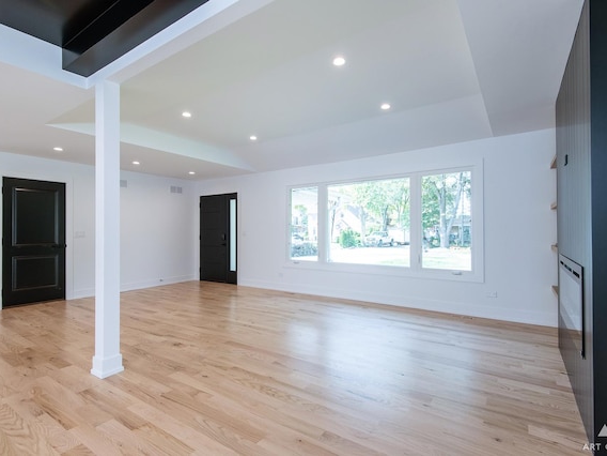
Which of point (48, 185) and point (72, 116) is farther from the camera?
point (48, 185)

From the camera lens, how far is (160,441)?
1906 mm

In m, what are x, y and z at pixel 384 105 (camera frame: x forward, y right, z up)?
(3.95, 1.04, 1.56)

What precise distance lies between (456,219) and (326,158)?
8.43ft

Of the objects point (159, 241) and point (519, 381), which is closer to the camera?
point (519, 381)

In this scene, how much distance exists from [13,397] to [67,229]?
14.7 feet

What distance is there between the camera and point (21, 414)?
224 centimetres

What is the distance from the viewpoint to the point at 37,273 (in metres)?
5.78

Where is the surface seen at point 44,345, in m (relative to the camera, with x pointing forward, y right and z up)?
(3.60, -2.84, -1.29)

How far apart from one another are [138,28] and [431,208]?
4347mm

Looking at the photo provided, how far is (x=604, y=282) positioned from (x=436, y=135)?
3417mm

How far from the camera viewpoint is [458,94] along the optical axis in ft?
11.7

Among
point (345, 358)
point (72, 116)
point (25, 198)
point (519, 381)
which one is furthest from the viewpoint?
point (25, 198)

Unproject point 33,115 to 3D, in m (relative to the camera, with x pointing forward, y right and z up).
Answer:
(3.67, -3.01, 1.26)

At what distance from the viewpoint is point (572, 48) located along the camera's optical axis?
2.09 meters

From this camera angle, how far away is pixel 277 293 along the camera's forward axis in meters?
6.34

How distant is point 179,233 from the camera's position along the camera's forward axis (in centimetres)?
806

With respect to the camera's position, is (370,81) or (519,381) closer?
(519,381)

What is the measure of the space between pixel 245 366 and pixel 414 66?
325 centimetres

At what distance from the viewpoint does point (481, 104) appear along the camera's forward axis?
3689mm

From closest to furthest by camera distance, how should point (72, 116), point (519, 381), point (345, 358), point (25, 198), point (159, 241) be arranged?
point (519, 381) → point (345, 358) → point (72, 116) → point (25, 198) → point (159, 241)

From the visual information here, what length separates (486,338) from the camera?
3.51 m

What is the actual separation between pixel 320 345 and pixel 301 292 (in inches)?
115
